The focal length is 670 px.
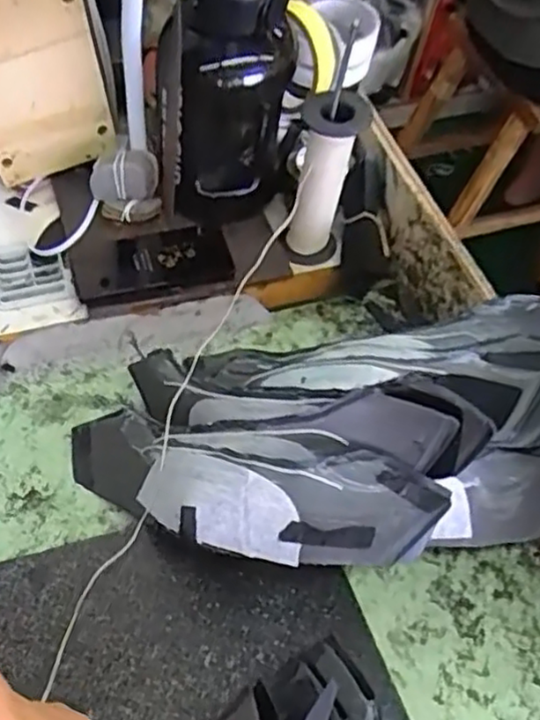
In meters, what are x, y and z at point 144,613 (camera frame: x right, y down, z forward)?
(-0.093, 0.191, 0.470)

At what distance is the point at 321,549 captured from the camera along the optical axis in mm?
447

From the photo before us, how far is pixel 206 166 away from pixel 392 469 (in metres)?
0.393

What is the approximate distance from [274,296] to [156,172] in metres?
0.171

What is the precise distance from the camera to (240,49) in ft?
2.077

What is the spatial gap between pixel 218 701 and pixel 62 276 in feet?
1.447

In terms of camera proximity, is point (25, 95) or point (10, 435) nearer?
point (10, 435)

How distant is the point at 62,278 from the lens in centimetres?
67.9

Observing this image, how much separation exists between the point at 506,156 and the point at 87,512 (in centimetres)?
125.2

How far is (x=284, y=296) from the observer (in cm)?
72.4

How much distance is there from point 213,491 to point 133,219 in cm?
36.7

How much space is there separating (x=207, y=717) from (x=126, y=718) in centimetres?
5.7

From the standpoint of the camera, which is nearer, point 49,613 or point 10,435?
point 49,613

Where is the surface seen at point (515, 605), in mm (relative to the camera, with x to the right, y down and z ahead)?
(195, 202, 552)

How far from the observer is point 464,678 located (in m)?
0.506

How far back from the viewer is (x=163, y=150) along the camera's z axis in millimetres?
693

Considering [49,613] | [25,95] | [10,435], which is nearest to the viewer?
[49,613]

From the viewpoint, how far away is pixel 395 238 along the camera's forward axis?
733 millimetres

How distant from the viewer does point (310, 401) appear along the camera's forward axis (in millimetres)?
486

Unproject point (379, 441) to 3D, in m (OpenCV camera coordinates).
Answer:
(0.071, 0.059, 0.471)

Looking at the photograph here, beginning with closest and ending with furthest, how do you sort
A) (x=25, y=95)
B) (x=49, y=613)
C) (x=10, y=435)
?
1. (x=49, y=613)
2. (x=10, y=435)
3. (x=25, y=95)

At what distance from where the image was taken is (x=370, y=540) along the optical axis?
0.449 metres
